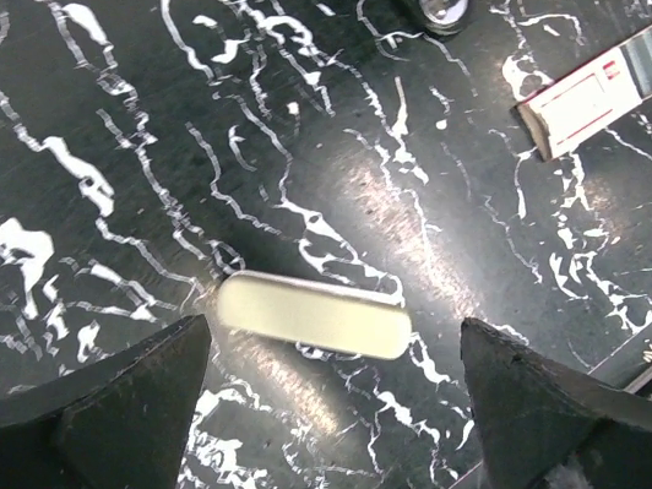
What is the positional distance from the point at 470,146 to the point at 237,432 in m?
0.229

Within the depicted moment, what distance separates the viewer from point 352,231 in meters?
0.293

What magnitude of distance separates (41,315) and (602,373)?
1.186 feet

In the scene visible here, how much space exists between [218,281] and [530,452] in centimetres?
22.1

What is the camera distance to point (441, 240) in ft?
0.981

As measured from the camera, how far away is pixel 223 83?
279 millimetres

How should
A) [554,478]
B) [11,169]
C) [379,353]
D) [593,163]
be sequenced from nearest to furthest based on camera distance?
[554,478] → [379,353] → [11,169] → [593,163]

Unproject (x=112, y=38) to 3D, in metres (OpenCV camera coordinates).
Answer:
(-0.119, -0.114, 0.271)

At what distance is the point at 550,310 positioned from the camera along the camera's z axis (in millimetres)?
310

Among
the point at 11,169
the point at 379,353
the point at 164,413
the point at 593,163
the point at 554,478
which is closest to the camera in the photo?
the point at 554,478

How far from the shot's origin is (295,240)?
0.290 metres

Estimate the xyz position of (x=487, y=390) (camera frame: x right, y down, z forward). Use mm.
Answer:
(42, 38, 121)

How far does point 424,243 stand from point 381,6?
14.3 cm

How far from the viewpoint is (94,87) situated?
0.272 metres

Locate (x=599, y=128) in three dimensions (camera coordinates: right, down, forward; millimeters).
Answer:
(169, -72, 292)

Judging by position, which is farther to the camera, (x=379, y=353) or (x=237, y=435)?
(x=237, y=435)

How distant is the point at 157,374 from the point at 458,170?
23.6cm

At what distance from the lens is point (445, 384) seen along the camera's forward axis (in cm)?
30.6

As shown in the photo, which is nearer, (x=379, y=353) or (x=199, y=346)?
(x=199, y=346)

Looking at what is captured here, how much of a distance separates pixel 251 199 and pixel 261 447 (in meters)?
0.156

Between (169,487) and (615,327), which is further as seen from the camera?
(615,327)

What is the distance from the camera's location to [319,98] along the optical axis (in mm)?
285

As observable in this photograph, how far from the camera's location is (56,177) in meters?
0.273
